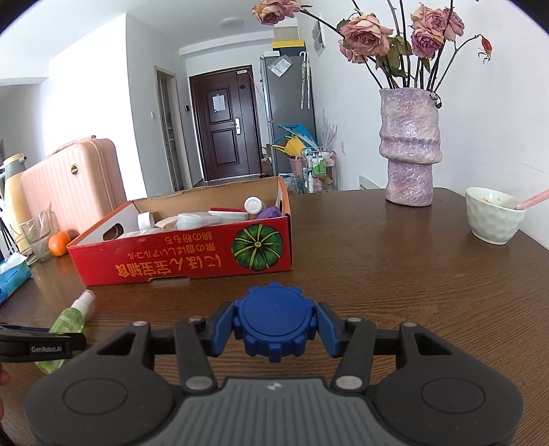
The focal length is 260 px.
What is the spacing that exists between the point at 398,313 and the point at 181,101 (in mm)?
4542

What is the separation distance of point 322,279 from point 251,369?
138 millimetres

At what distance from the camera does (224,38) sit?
323.7cm

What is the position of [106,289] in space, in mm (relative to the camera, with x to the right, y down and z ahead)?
(-247, 60, 313)

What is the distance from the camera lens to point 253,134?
438.0cm

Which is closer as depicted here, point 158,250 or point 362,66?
point 158,250

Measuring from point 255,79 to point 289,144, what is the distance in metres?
2.458

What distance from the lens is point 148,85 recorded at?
250.4 centimetres

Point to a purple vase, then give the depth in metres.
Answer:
(408,147), 0.412 metres

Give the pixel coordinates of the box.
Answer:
(177, 261)

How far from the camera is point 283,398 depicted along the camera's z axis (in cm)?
5.1

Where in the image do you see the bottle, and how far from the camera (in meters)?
[69,320], 0.203 meters

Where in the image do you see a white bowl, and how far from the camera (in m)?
(493,216), 0.275 m

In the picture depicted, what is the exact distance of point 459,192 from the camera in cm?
55.1

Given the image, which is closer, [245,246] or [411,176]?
[245,246]

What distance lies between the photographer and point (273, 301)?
143 mm

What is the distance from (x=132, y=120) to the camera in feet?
7.343

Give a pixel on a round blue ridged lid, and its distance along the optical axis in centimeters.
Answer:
(275, 319), 13.3 centimeters

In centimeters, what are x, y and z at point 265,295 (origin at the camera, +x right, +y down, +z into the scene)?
(-0.5, 2.7, 14.6)

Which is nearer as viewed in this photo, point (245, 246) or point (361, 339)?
point (361, 339)

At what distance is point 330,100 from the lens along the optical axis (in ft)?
6.074

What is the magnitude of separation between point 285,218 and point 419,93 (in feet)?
1.199
